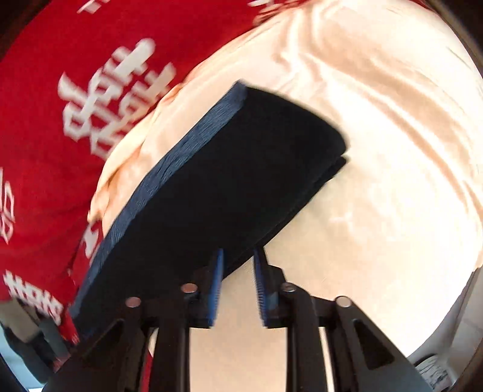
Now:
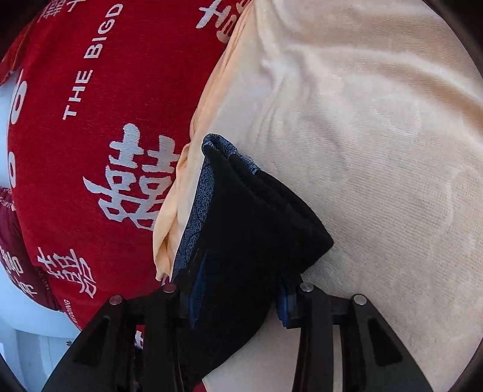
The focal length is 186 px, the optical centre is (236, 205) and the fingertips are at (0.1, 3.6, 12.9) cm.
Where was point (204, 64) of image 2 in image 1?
[232, 30]
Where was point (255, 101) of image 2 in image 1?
[269, 75]
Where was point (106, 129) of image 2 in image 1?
[121, 34]
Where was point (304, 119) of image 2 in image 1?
[313, 103]
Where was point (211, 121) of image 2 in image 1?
[215, 73]
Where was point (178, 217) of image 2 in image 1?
[143, 149]
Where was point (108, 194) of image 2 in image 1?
[81, 102]
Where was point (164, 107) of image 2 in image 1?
[185, 42]
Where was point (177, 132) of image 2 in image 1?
[183, 68]
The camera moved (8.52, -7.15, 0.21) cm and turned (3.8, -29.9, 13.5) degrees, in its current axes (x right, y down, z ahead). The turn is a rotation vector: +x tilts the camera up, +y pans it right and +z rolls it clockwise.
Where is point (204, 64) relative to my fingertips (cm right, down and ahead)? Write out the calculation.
Same point in image 1: (232, 30)
Lens distortion: too large to triangulate
Estimated depth ≈ 21.6 cm
Right of the camera ≈ -4.7 cm
Down from the camera ≈ -20.9 cm
Offset = (right, down, depth) - fingertips = (-4.7, -20.9, 21.6) - (0.1, 3.6, 12.9) = (-4.8, -24.5, 8.7) cm
Would closing now pinch that exact spot? no
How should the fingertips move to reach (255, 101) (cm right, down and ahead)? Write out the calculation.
Same point in image 1: (269, 75)
Lens distortion: large, but it has little effect on this depth
Without the rotation = (269, 75) rotated by (-3.8, 29.9, -13.5) degrees = (345, 51)
Disparity in x = 345 - 255 = 90 px
Pixels from centre = 345 - 236 = 109 px
Depth = (focal length · move right - pixels from centre · move ahead) / disparity = (186 · 8.52 - 109 · 0.21) / 90 = (1584.72 - 22.89) / 90 = 1561.83 / 90 = 17.4 cm
Right of the camera ≈ 2.0 cm
Down from the camera ≈ -11.0 cm
Offset = (right, down, depth) - fingertips = (2.0, -11.0, 17.4) - (0.1, 3.6, 12.9) = (1.9, -14.6, 4.5) cm
Would closing now pinch that exact spot? no
